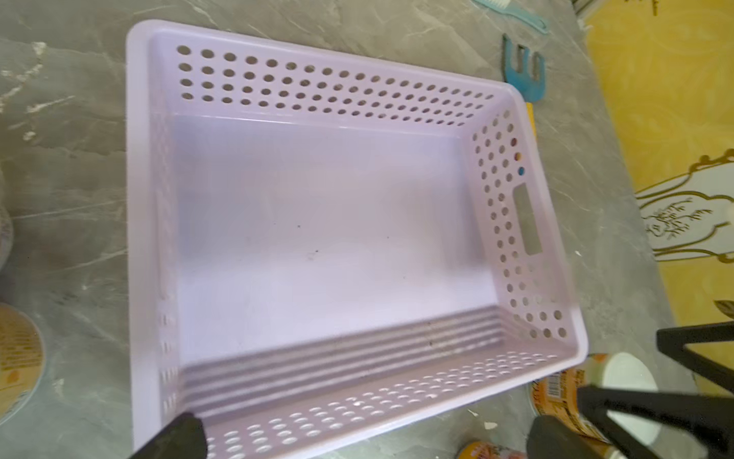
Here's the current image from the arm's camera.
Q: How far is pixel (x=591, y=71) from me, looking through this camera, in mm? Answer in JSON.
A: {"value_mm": 608}
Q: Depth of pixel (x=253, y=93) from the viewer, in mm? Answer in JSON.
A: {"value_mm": 285}
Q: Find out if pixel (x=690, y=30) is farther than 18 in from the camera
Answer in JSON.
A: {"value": true}
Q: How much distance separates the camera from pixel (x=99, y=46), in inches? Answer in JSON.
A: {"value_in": 10.8}
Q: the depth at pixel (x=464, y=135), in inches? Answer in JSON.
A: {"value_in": 16.3}
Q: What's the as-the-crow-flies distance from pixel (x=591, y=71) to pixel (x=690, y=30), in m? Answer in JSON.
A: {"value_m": 0.139}
